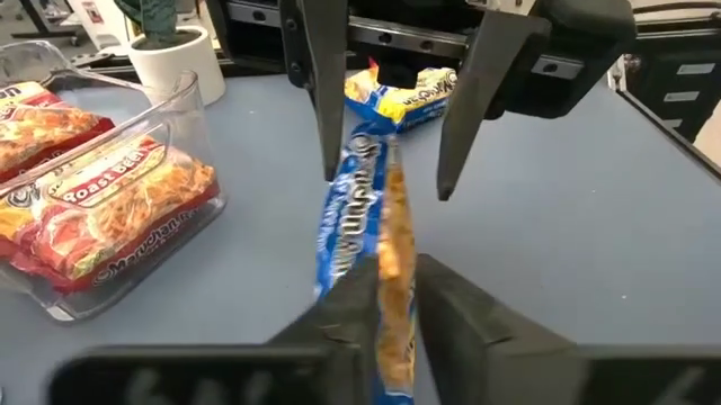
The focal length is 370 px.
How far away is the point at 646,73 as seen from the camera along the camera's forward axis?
1.621ft

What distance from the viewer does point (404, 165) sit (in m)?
0.333

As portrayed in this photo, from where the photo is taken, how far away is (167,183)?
0.870 ft

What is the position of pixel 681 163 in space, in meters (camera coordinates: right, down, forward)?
(0.272, -0.036, 0.310)

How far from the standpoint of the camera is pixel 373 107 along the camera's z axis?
37.2 centimetres

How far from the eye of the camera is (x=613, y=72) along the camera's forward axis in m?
0.419

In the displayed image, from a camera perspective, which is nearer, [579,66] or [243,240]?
[579,66]

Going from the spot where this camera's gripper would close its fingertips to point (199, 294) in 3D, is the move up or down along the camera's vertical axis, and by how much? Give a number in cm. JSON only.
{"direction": "down", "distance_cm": 4.0}

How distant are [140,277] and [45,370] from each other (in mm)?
69

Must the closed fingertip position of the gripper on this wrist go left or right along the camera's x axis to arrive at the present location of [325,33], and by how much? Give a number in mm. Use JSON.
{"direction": "left", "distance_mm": 25}

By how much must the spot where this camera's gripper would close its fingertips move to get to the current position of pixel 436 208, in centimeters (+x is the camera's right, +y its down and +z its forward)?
(4.7, -1.7, 17.9)

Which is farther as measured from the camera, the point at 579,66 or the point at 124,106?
the point at 124,106

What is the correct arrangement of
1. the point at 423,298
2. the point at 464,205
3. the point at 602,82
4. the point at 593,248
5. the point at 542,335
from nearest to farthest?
the point at 542,335
the point at 423,298
the point at 593,248
the point at 464,205
the point at 602,82

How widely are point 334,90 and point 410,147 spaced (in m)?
0.222

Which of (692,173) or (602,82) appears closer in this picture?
(692,173)

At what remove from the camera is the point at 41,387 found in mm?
202

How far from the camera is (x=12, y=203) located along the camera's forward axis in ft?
0.809

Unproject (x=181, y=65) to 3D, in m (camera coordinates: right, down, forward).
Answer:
(-0.209, -0.162, 0.416)

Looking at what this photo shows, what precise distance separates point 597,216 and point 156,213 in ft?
1.054

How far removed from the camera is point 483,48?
0.145 metres

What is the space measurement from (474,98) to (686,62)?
54.1 centimetres

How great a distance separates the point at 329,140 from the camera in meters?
0.136

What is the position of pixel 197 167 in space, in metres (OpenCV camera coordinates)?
(-0.128, -0.030, 0.280)

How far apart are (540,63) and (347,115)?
259mm

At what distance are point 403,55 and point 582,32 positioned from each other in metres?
0.078

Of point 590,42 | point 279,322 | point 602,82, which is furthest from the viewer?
point 602,82

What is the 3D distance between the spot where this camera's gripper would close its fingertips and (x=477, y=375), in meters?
0.050
